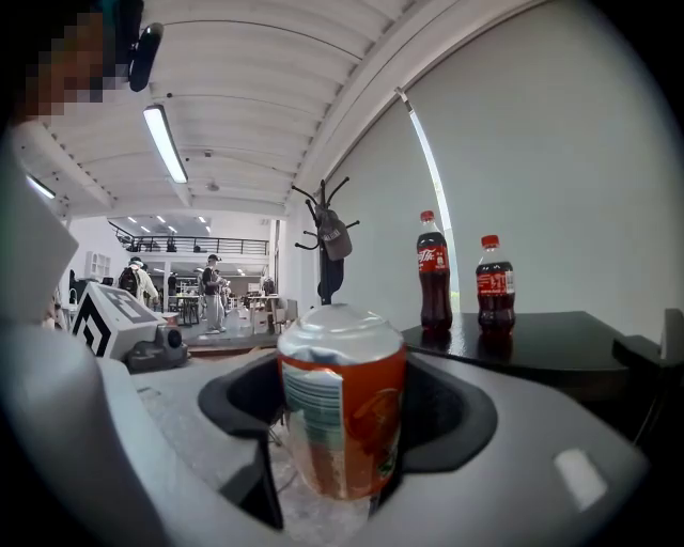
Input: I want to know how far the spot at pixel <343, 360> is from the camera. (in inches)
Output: 2.3
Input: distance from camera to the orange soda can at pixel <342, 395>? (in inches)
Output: 2.2
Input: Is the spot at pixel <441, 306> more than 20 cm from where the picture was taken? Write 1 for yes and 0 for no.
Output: 1
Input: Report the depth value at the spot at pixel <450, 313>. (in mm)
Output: 270
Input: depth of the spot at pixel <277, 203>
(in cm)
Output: 311.2
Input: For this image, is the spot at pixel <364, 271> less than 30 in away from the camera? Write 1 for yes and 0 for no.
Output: 0
